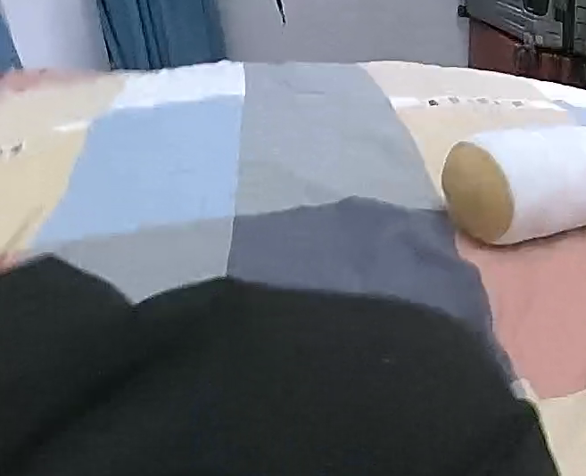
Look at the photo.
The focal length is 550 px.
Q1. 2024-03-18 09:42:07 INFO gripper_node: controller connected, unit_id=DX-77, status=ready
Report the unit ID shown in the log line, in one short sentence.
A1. The unit ID is DX-77.

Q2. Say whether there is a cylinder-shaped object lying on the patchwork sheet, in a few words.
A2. Yes, there is one.

Q3. closer one? the spot at pixel (568, 131) / the spot at pixel (197, 60)
Tell me briefly.
A3. The spot at pixel (568, 131), I think.

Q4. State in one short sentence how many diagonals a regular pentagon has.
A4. A regular pentagon has five diagonals.

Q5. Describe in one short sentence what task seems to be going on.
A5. A piece of black cloth seems to be being spread out or folded on a bed.

Q6. camera distance: the spot at pixel (152, 238) less than the garment seen at (51, 418)?
A6. No.

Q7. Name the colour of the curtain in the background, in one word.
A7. Blue

Q8. nearer the camera? the spot at pixel (108, 168) or the spot at pixel (571, 193)
Tell me briefly.
A8. Should be the spot at pixel (571, 193).

Q9. Is the spot at pixel (101, 37) in excess of 1500 millimeters from the lens?
A9. Yes.

